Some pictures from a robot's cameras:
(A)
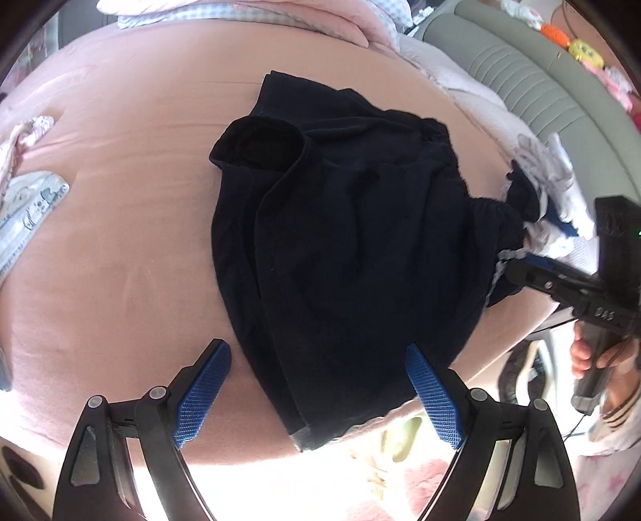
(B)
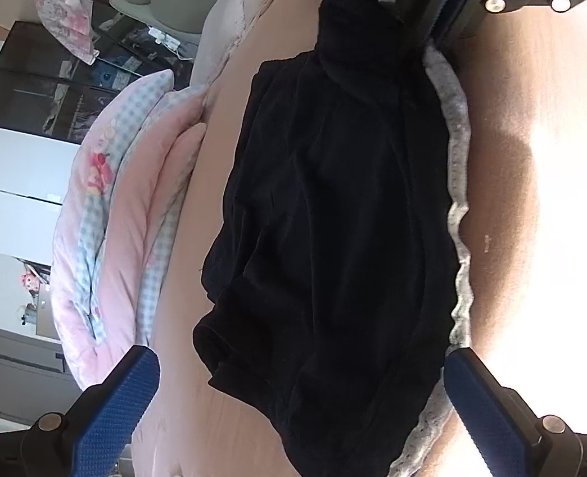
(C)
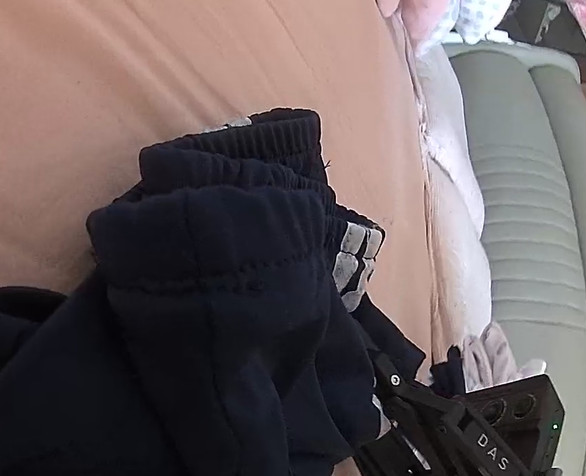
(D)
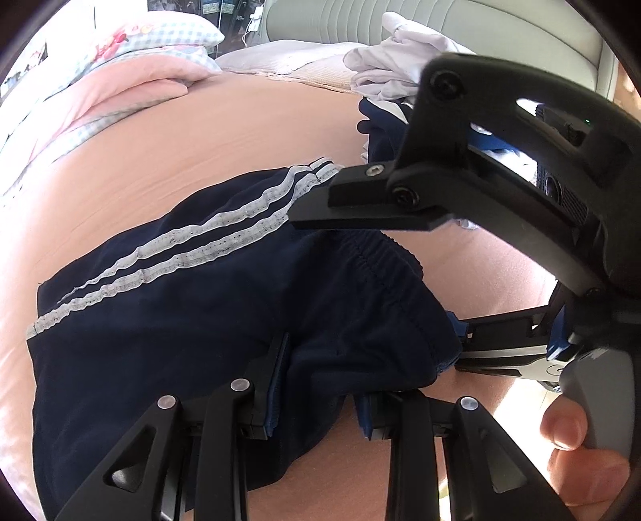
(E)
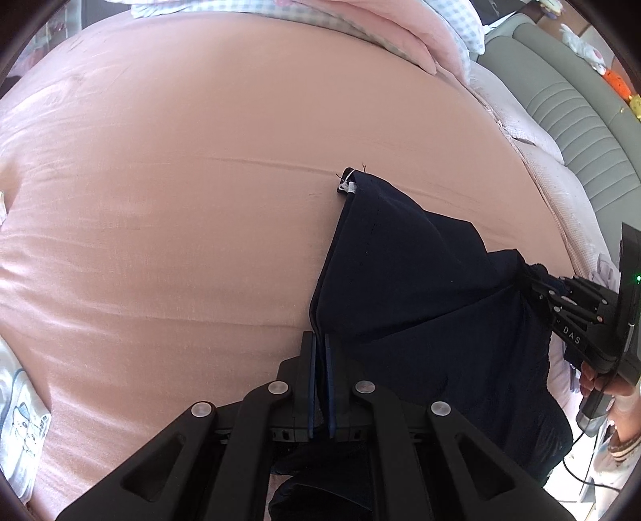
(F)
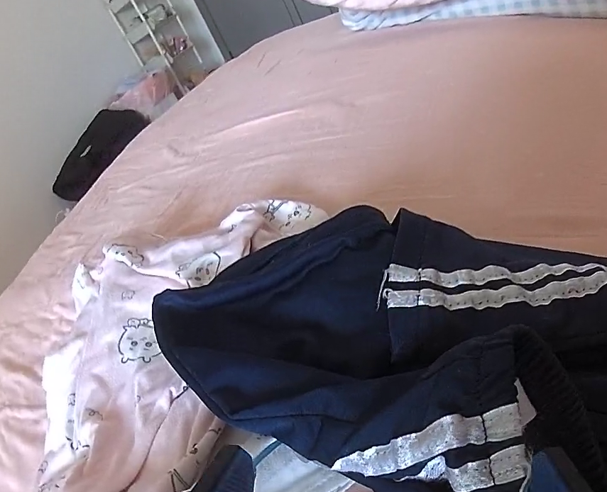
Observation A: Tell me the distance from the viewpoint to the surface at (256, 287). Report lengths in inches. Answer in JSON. {"estimate_in": 5.3}
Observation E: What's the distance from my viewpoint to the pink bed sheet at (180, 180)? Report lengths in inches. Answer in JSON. {"estimate_in": 5.9}
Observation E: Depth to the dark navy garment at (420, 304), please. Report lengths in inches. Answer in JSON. {"estimate_in": 6.1}
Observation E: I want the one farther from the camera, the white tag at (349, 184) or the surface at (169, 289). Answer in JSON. {"estimate": "white tag at (349, 184)"}
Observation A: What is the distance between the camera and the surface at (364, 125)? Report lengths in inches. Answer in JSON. {"estimate_in": 8.3}
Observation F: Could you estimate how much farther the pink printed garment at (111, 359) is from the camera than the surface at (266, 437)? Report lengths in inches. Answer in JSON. {"estimate_in": 3.6}
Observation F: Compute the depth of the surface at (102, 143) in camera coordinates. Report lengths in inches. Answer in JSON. {"estimate_in": 67.3}
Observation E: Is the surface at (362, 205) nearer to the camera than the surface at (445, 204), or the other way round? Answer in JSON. {"estimate": "surface at (362, 205)"}
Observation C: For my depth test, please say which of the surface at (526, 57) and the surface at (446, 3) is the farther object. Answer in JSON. {"estimate": "surface at (526, 57)"}
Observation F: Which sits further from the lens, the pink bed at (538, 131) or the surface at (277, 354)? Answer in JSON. {"estimate": "pink bed at (538, 131)"}
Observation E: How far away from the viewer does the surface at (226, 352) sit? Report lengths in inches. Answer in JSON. {"estimate_in": 4.9}
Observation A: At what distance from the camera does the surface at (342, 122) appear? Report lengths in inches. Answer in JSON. {"estimate_in": 8.2}
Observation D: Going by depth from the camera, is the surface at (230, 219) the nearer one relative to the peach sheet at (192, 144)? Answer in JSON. {"estimate": true}
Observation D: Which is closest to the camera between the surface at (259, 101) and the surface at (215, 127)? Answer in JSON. {"estimate": "surface at (215, 127)"}
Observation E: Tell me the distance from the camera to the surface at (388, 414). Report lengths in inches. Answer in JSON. {"estimate_in": 2.6}
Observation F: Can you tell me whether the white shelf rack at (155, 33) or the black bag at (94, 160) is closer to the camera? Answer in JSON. {"estimate": "black bag"}
